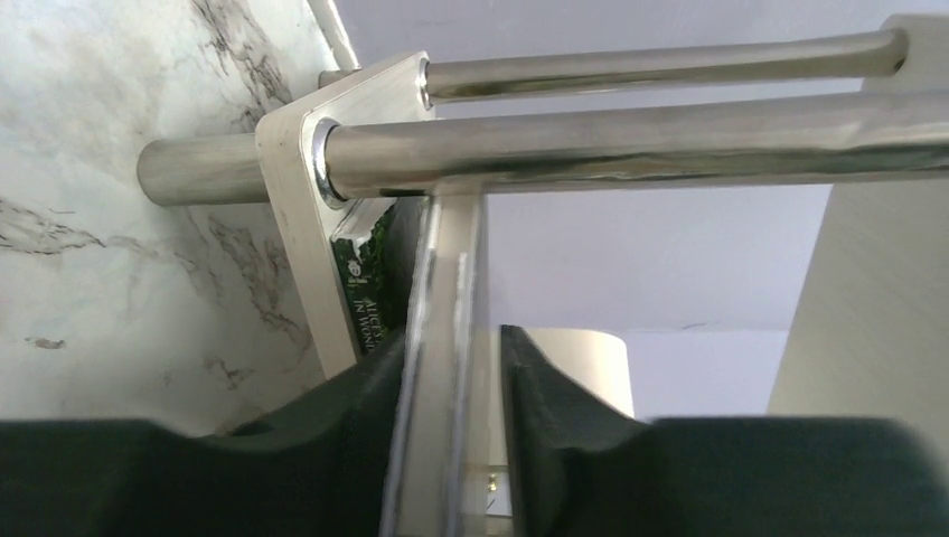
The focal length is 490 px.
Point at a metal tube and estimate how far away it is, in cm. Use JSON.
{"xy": [858, 137], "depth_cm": 13.8}
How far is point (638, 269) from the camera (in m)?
0.704
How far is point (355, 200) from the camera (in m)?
0.176
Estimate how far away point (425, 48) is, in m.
0.363
